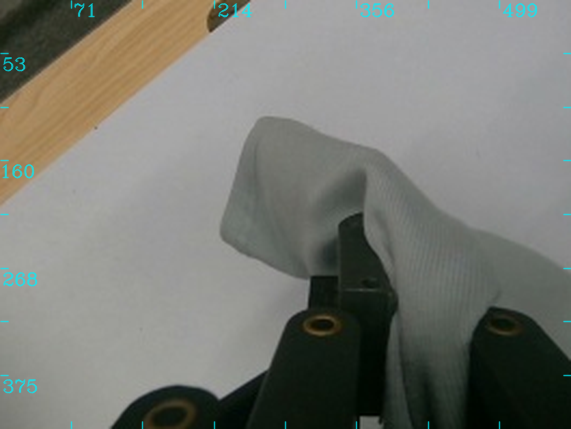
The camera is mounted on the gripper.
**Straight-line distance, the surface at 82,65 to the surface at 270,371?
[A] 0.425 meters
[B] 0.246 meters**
A

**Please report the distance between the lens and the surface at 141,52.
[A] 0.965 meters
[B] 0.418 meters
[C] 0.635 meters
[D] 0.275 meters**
B

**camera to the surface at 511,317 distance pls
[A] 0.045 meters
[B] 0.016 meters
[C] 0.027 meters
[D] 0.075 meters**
D

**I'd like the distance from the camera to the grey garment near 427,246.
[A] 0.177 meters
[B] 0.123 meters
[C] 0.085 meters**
C

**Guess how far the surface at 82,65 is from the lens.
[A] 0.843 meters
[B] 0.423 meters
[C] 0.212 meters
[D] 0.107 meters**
B

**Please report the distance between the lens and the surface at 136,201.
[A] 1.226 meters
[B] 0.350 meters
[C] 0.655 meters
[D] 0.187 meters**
B

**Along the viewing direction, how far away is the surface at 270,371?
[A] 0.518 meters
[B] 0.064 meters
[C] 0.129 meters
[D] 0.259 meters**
B

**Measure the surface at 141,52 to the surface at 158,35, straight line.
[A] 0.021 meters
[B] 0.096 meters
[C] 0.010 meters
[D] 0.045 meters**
A

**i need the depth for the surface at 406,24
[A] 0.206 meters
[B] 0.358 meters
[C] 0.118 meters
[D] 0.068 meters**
B

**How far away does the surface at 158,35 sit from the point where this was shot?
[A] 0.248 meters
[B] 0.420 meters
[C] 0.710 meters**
B

